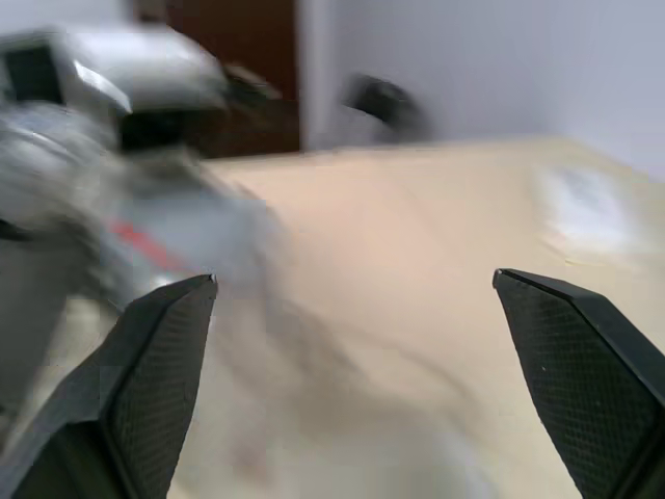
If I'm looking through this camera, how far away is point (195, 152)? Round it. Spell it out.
Seven inches.
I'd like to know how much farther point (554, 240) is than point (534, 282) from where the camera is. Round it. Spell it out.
Fourteen inches.
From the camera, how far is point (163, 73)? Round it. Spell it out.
Six inches.
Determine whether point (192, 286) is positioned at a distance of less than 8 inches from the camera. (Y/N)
Y.
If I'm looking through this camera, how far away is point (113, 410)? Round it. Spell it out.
Two inches.
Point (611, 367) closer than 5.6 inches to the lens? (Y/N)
Y.
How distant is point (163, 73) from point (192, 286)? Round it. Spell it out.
Four inches.
